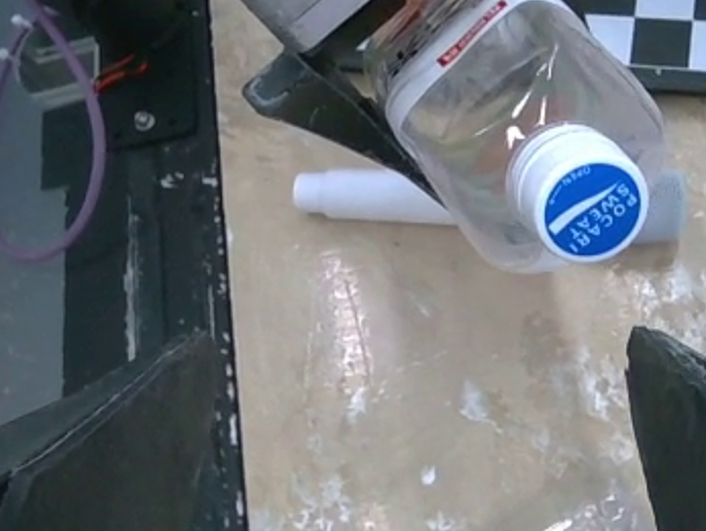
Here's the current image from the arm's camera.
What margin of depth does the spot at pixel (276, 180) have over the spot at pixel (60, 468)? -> 0.448 m
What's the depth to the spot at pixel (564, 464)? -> 0.431 m
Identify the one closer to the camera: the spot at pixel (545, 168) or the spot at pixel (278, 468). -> the spot at pixel (545, 168)
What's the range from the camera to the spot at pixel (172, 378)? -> 0.126 m
